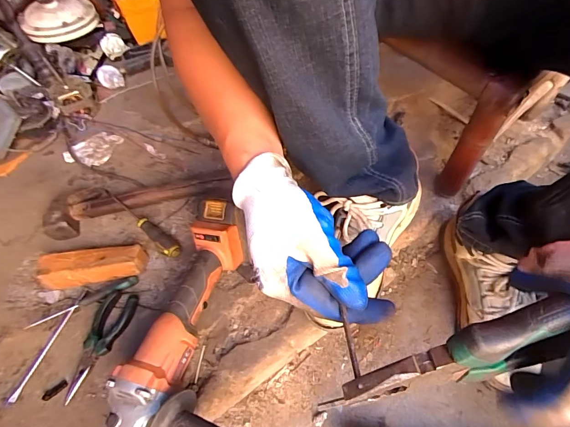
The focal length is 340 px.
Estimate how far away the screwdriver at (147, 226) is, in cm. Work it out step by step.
Edges: (112, 193), (176, 257)
Real size across the view ≈ 16.2 cm
Apparent size = √((176 − 112)² + (257 − 193)²) = 91 px
Depth = focal length × real size ÷ apparent size = 340 × 16.2 ÷ 91 = 60.5 cm
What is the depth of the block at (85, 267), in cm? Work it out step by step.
Edges: (35, 275), (147, 261)
Real size across the view ≈ 18.9 cm
Apparent size = √((147 − 35)² + (275 − 261)²) = 113 px
Depth = focal length × real size ÷ apparent size = 340 × 18.9 ÷ 113 = 56.9 cm
